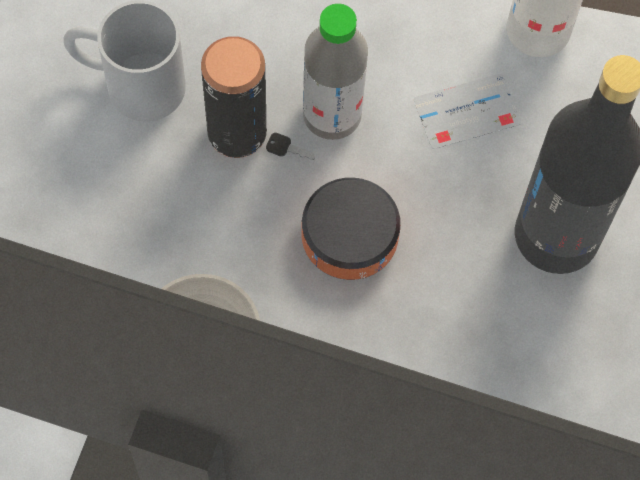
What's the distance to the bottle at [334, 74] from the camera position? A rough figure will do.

~1.4m

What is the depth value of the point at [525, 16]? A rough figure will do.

~1.4m

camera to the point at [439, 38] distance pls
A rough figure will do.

~1.5m

